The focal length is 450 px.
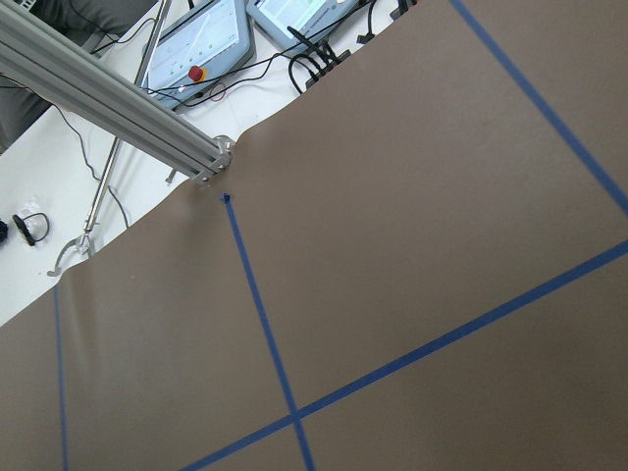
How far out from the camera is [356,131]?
589 millimetres

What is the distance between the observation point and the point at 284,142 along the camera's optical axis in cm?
64.8

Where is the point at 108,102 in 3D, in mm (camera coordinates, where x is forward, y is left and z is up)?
(534, 244, 155)

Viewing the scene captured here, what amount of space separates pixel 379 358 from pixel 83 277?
56.8 cm

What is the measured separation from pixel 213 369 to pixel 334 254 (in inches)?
8.71

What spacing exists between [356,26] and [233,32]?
27.3 centimetres

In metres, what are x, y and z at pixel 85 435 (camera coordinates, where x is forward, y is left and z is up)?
(0.675, 0.342, -0.300)

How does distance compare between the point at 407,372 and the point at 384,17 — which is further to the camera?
the point at 384,17

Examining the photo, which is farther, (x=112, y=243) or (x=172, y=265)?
(x=112, y=243)

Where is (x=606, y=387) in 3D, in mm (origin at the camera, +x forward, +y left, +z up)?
(379, -245, -129)

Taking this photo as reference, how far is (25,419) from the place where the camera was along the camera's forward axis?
2.488 feet

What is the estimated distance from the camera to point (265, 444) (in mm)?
522

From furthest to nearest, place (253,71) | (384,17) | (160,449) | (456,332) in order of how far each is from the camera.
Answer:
1. (253,71)
2. (384,17)
3. (160,449)
4. (456,332)

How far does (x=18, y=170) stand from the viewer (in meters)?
1.281

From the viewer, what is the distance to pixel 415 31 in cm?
58.9

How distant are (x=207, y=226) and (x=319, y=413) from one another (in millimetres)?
320

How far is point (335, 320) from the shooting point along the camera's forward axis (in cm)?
52.5

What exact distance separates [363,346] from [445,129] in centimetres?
26.6

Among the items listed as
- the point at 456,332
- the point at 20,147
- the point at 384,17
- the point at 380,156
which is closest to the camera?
the point at 456,332

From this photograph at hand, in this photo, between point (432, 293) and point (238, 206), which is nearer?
point (432, 293)

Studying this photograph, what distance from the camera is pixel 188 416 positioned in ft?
1.936

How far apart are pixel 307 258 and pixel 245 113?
0.415m

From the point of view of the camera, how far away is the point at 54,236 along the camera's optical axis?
42.43 inches
